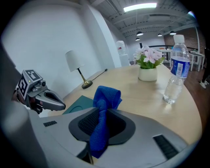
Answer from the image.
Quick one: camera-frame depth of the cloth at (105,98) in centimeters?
approx. 11.0 centimeters
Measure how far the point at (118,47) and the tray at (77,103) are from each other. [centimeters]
approx. 176.3 centimeters
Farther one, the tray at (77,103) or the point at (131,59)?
the point at (131,59)
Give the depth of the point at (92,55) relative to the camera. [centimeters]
approx. 87.7 centimeters
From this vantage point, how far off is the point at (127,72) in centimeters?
approx. 46.0 centimeters
